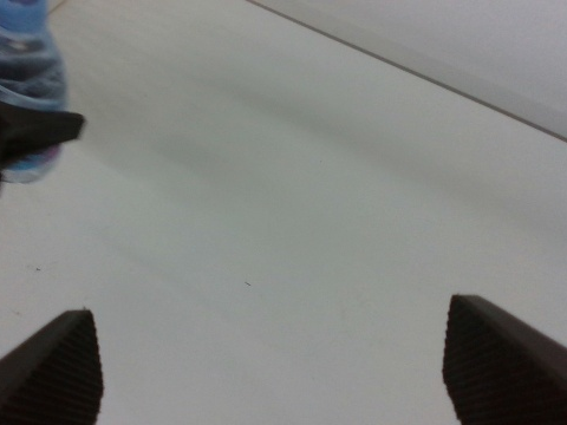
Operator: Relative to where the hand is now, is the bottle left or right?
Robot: Left.
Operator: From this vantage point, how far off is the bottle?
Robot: 338 mm.
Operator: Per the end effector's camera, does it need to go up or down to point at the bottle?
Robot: Up.
